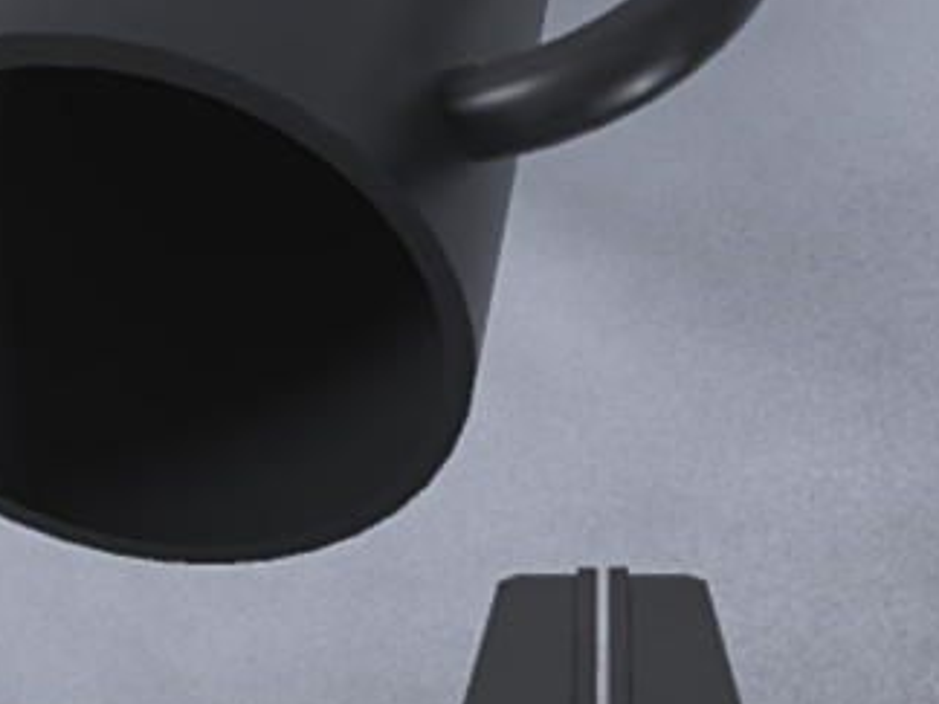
Sighting down the gripper, is the mug within 3.2 cm of that line?
1. No 2. Yes
-> 1. No
What's the forward offset of the mug from the fingertips along the tool axis?
1. 7.5 cm 2. 4.3 cm 3. 1.4 cm 4. 2.5 cm
-> 1. 7.5 cm
Can you see if pixel column 879, row 511 is left of the fingertips?
1. Yes 2. No
-> 2. No
